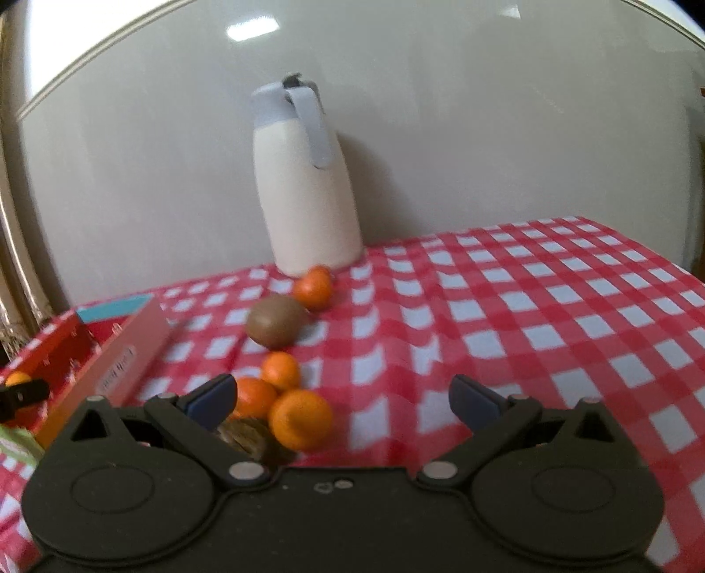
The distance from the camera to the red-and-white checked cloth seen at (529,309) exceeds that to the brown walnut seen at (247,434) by 10.4 cm.
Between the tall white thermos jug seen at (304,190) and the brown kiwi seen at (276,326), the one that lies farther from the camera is the tall white thermos jug.
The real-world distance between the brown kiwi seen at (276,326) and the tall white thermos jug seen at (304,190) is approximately 18.8 cm.
